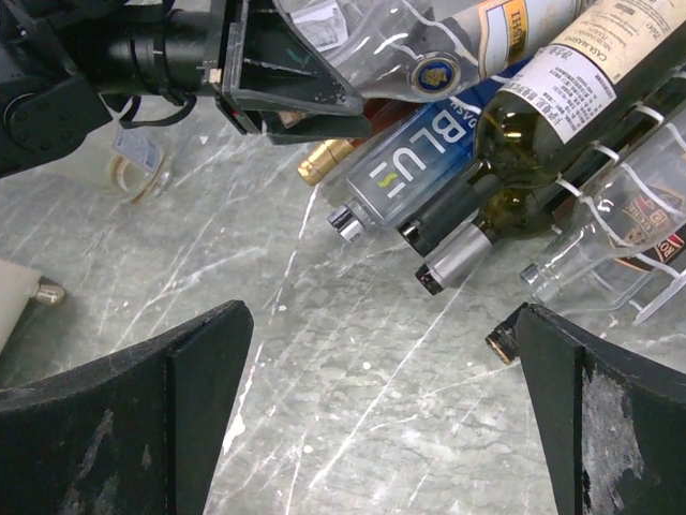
Holding the green wine bottle at x=630, y=40 in place, does the gripper have to shift left to align with it horizontally? Reply YES or NO.
Answer:
NO
Determine whether the paper label at x=561, y=83 lies to the right or left of the gripper in image coordinates.
Answer:
right
